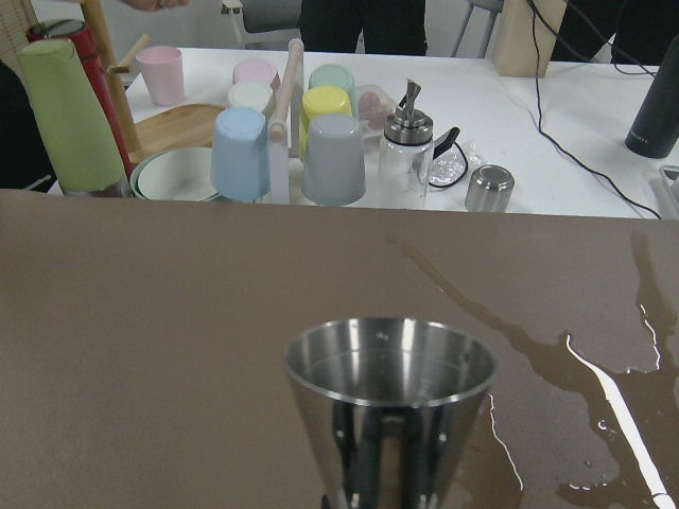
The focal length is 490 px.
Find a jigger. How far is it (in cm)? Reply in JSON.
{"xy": [408, 426], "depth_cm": 16.9}
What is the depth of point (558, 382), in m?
0.36
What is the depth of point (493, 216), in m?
0.50
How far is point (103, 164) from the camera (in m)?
0.53
